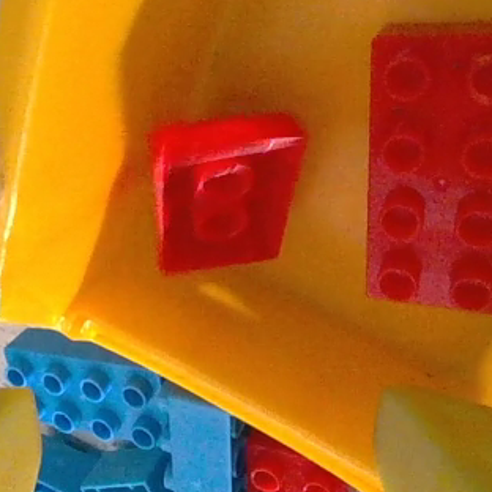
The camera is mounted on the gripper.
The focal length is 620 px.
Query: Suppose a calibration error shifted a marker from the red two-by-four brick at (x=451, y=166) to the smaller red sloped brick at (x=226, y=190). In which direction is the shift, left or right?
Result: Left.
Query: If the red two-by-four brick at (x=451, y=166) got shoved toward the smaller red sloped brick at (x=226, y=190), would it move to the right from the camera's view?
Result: No.
